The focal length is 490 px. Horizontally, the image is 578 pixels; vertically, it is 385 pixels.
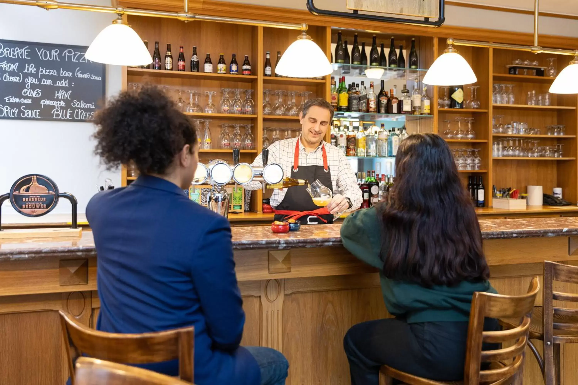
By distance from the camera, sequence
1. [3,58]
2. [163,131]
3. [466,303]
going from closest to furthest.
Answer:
[163,131]
[466,303]
[3,58]

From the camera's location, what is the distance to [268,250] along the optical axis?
192 centimetres

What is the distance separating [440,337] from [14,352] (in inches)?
59.2

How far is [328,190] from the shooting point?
2.34 metres

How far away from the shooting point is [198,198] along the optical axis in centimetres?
240

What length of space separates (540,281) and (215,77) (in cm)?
300

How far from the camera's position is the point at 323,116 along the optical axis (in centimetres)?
331

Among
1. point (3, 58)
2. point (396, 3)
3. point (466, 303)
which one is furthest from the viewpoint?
point (3, 58)

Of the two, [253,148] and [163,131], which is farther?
[253,148]

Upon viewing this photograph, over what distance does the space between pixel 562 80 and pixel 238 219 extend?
95.1 inches

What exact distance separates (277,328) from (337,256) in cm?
38

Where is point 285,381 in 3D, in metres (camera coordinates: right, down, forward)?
(-0.01, 0.79, 2.05)

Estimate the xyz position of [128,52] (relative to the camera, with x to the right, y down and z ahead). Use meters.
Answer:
(-0.74, -0.64, 2.26)

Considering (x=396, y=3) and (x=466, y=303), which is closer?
(x=466, y=303)

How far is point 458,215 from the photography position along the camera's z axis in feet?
5.07

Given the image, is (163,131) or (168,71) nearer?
(163,131)

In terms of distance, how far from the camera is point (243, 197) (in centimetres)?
414

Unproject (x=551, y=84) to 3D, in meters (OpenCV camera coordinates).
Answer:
(2.84, -1.17, 5.34)

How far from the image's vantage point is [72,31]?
414cm

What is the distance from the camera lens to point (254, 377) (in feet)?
4.21

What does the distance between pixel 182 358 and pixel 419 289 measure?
0.82 meters

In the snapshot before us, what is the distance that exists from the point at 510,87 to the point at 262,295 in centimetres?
415

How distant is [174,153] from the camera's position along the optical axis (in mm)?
1258
